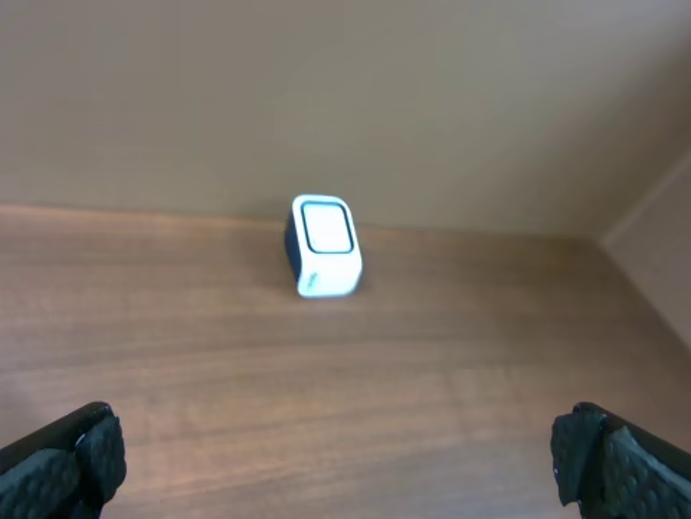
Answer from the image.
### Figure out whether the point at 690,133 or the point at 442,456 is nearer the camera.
point at 442,456

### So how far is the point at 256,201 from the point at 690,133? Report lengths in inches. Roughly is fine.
32

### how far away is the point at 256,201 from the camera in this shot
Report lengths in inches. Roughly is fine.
28

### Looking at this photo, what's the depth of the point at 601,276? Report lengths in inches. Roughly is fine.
37

